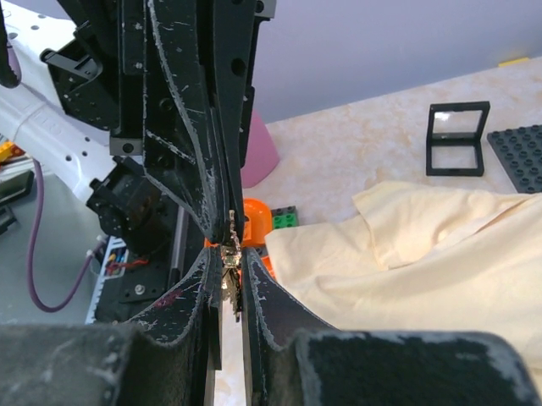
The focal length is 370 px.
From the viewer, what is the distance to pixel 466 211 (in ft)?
1.510

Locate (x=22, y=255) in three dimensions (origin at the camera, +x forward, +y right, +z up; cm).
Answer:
(60.8, -43.8, -9.4)

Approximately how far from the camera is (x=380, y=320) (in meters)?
0.379

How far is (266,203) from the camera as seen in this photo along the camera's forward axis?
1.851ft

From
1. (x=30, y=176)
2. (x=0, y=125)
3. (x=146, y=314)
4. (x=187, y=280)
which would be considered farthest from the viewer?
(x=30, y=176)

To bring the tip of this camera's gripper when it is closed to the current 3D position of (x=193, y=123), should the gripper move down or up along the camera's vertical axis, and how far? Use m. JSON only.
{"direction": "up", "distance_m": 0.055}

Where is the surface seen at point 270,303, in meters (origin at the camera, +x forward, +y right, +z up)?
(0.088, 0.000, -0.024)

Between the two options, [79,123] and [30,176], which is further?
[30,176]

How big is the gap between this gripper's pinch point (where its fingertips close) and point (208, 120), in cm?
5.8

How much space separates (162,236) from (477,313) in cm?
39.4

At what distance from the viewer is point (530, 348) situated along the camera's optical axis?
1.052 ft

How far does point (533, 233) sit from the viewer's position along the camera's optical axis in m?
0.402

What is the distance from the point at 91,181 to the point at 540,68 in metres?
0.716

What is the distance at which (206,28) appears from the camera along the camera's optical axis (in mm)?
161

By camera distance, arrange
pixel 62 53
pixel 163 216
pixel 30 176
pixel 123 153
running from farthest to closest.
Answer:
pixel 30 176 → pixel 163 216 → pixel 62 53 → pixel 123 153

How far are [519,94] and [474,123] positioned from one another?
14.4 cm

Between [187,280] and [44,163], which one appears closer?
[187,280]

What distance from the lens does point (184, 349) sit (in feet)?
0.166

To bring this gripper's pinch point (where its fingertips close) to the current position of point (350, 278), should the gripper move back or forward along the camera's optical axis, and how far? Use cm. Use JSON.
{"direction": "forward", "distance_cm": 26.8}

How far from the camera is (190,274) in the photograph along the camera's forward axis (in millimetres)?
108

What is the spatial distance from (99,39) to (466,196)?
43.7 cm

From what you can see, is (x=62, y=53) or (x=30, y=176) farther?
(x=30, y=176)

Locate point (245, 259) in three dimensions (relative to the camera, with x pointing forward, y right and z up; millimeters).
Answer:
(126, -9, -19)

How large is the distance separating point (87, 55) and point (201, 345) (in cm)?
28.8

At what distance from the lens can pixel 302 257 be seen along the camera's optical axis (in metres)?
0.448

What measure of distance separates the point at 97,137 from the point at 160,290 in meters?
0.219

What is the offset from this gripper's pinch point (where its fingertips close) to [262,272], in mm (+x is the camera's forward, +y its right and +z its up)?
(-36, 13, 0)
